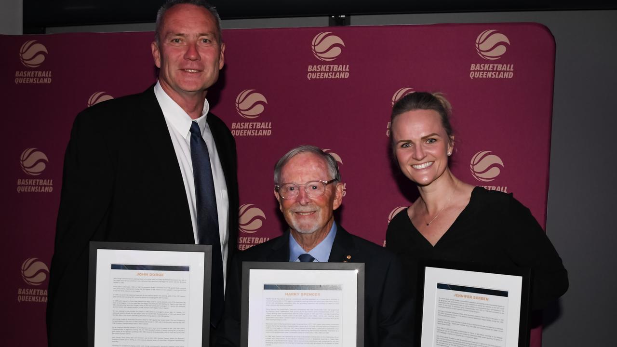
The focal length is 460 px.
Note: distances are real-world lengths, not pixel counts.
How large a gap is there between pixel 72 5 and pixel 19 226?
2004 millimetres

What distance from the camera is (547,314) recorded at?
416 cm

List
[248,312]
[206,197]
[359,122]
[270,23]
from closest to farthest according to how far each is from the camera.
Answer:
1. [248,312]
2. [206,197]
3. [359,122]
4. [270,23]

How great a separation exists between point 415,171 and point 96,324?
1783mm

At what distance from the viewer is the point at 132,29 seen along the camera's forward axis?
459 centimetres

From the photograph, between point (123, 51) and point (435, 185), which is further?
point (123, 51)

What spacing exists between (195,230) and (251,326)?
26.5 inches

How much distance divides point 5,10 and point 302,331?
4.25m

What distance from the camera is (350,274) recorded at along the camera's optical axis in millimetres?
2029

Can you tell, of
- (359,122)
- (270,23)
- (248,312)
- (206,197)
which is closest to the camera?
(248,312)

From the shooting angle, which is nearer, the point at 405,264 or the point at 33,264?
the point at 405,264

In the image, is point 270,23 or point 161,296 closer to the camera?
point 161,296

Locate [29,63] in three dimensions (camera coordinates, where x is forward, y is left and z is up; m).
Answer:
(4.03, 2.46, 0.97)

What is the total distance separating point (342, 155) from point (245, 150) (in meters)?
0.81

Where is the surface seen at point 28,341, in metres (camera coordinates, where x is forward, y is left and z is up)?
(3.96, 2.43, -1.46)

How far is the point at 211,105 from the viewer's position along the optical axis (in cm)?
383

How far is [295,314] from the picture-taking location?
6.65 feet

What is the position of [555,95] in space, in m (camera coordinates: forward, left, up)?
(4.18, -2.26, 0.71)

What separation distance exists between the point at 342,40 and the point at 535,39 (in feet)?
4.87

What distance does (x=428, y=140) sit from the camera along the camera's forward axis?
256 centimetres

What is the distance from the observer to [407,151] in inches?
102

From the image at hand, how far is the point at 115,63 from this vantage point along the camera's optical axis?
154 inches

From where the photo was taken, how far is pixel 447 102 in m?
2.65
